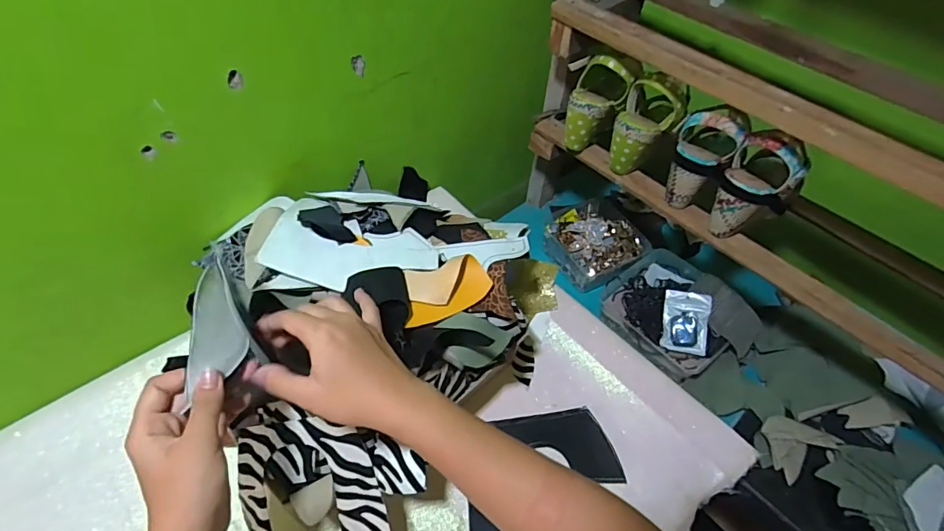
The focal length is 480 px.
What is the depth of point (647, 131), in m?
0.666
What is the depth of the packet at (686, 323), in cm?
79.1
